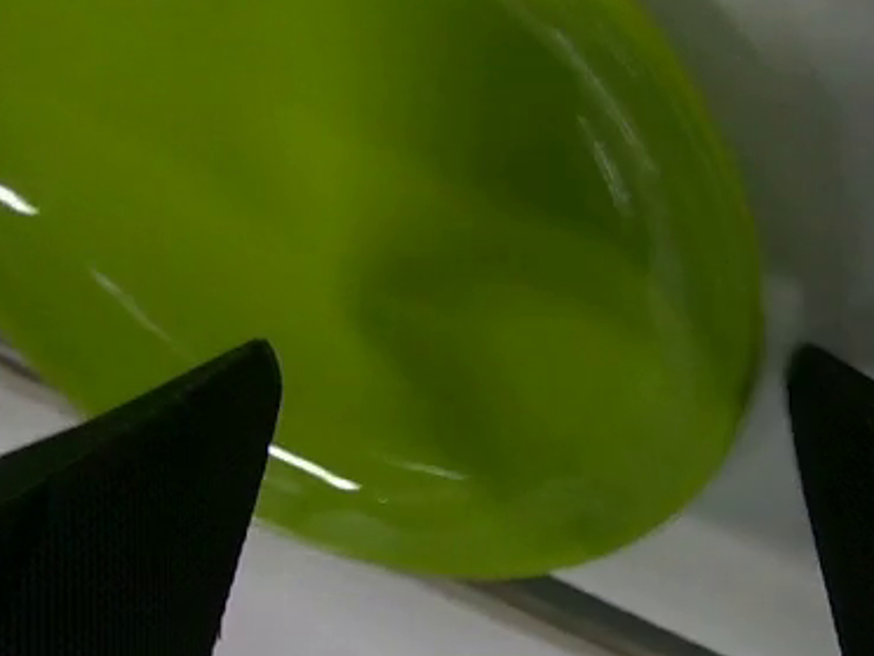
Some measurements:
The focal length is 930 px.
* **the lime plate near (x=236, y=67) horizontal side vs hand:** left
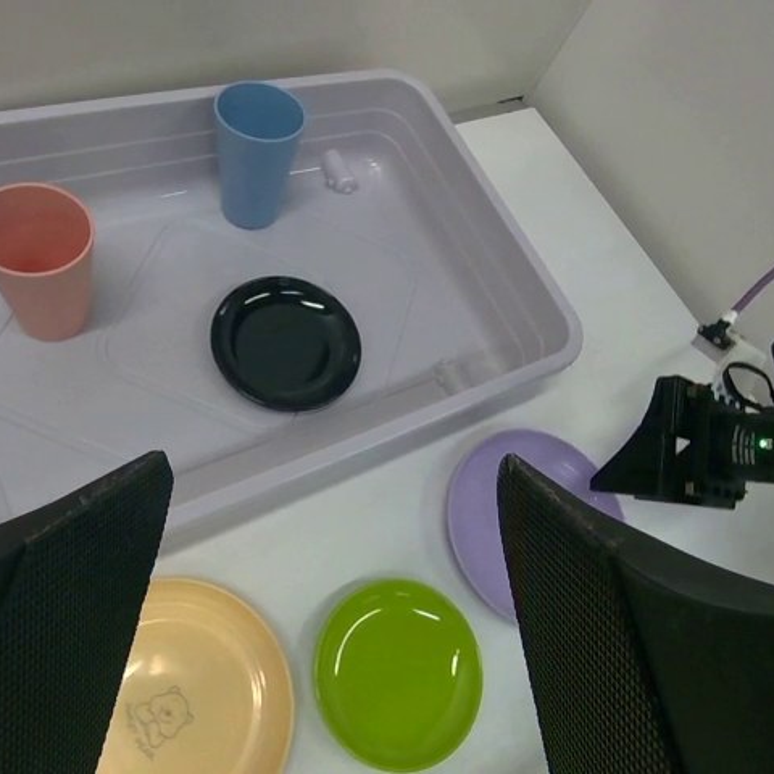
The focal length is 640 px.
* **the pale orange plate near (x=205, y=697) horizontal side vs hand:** left
